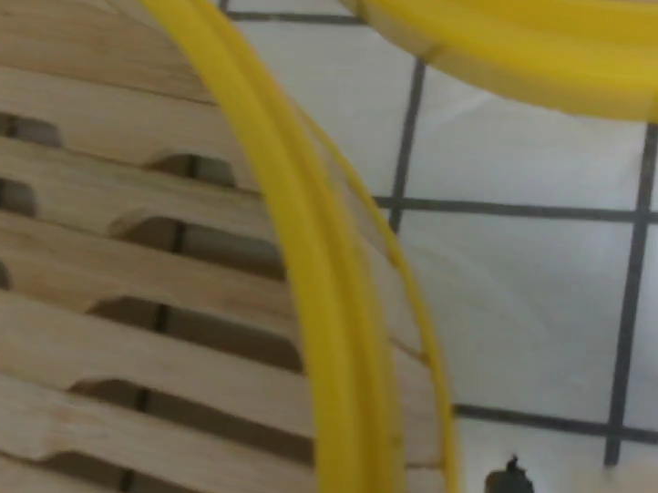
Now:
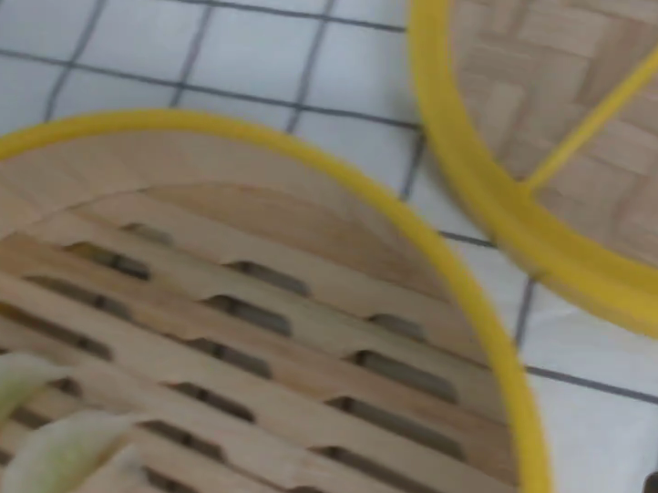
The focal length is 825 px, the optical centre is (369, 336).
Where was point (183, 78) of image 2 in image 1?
out of view
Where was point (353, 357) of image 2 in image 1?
[136, 232]
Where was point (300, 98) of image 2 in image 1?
out of view
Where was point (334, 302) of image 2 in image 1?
[98, 152]
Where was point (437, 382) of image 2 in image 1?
[265, 250]
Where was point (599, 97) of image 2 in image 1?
out of view
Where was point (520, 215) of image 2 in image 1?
out of view
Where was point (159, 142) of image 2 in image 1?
out of view
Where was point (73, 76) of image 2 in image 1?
out of view
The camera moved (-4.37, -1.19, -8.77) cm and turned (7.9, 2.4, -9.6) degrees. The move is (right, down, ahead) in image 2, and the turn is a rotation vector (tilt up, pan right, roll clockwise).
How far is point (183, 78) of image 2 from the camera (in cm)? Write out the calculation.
In image 1: out of view, so can't triangulate
Depth by eye ≈ 32.5 cm
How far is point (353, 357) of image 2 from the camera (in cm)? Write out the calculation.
In image 1: (136, 232)
Lens distortion: small
Without the rotation = (136, 232) rotated by (-7.9, -2.4, 9.6) degrees = (112, 305)
Disparity in x = 112 − 353 = -241 px
Pixels from centre = 112 − 369 = -257 px
Depth = (focal length × move right − pixels from centre × move ahead) / disparity = (825 × (-4.37) − (-257) × (-8.77)) / (-241) = (-3605.25 − 2253.89) / (-241) = -5859.14 / (-241) = 24.3 cm
